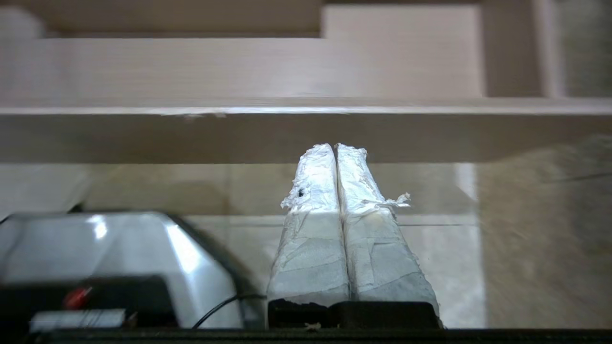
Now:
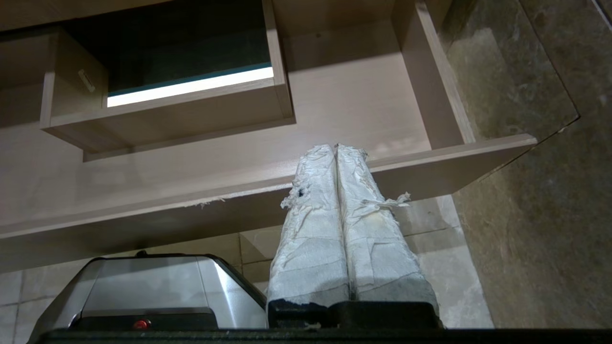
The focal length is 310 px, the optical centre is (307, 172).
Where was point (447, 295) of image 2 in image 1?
[447, 295]
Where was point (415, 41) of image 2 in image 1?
out of view
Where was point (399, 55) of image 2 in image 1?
out of view
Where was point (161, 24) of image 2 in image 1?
out of view
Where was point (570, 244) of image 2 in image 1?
out of view
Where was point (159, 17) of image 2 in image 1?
out of view
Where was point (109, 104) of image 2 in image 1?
out of view
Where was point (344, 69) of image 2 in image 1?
out of view
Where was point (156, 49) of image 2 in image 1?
out of view
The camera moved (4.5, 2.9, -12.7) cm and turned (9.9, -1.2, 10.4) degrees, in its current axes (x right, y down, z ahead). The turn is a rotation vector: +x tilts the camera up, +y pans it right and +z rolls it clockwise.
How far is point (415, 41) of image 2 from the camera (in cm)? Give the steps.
Same point in image 1: out of view, so can't triangulate
Estimated depth ≈ 57.4 cm
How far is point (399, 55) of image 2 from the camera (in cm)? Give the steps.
Same point in image 1: out of view, so can't triangulate
Estimated depth ≈ 65.4 cm
